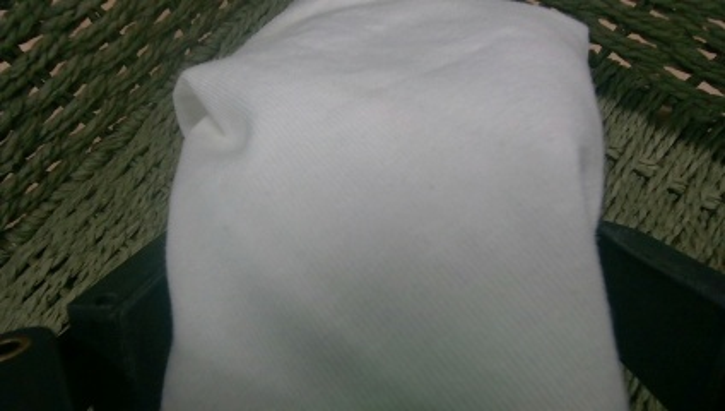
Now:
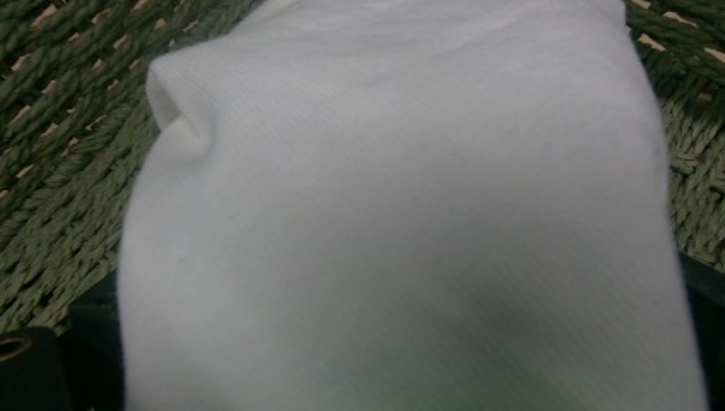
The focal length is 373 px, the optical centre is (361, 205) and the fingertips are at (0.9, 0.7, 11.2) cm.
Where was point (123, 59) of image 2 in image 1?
[145, 66]
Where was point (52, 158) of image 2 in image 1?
[78, 154]
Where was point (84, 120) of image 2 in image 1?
[108, 121]
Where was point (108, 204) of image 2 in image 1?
[128, 197]
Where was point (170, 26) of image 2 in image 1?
[187, 37]
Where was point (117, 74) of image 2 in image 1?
[138, 79]
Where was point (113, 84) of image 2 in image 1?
[135, 88]
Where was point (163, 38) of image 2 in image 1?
[180, 47]
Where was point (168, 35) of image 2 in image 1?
[185, 44]
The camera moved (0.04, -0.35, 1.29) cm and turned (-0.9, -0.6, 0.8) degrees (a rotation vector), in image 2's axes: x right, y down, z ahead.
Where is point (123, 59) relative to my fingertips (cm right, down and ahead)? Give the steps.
Same point in image 1: (145, 66)
Lens distortion: small
Corrected for the turn = (145, 66) rotated by (0.9, 0.6, -0.8) degrees = (147, 63)
Shift in x = 147 - 123 = 24 px
Pixels from centre = 147 - 361 = -214 px
Depth = (focal length * move right - pixels from centre * move ahead) / shift = (373 * 0.04 - (-214) * 1.29) / 24 = (14.92 - (-276.06)) / 24 = 290.98 / 24 = 12.1 cm
Right of the camera = (x - centre x) * depth / focal length = (123 - 361) * 12.1 / 373 = -7.7 cm
Down from the camera = (y - centre y) * depth / focal length = (59 - 205) * 12.1 / 373 = -4.7 cm
Offset = (right, down, depth) - fingertips = (-7.7, -4.7, 12.1) - (0.9, 0.7, 11.2) = (-8.6, -5.4, 0.9) cm
Would the fingertips close on that exact spot? no
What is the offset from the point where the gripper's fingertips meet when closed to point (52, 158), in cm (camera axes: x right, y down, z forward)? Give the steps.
Same point in image 1: (78, 154)
Lens distortion: small
Corrected for the turn = (78, 154) rotated by (0.9, 0.6, -0.8) degrees = (83, 152)
Shift in x = 83 - 52 = 31 px
Pixels from centre = 83 - 361 = -278 px
Depth = (focal length * move right - pixels from centre * move ahead) / shift = (373 * 0.04 - (-278) * 1.29) / 31 = (14.92 - (-358.62)) / 31 = 373.54 / 31 = 12.0 cm
Right of the camera: about -10.1 cm
Down from the camera: about -1.5 cm
Offset = (right, down, depth) - fingertips = (-10.1, -1.5, 12.0) - (0.9, 0.7, 11.2) = (-11.0, -2.2, 0.8) cm
Would the fingertips close on that exact spot? no
